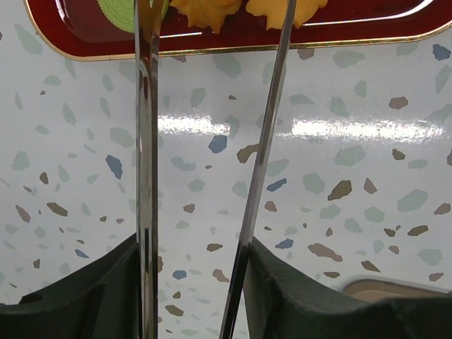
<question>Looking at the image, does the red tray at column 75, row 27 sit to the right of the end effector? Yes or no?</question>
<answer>No</answer>
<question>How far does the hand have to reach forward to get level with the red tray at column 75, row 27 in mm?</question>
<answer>126</answer>
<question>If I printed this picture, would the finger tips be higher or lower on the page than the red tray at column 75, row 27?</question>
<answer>Lower</answer>
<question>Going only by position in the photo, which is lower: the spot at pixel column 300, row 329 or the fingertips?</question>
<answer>The spot at pixel column 300, row 329</answer>
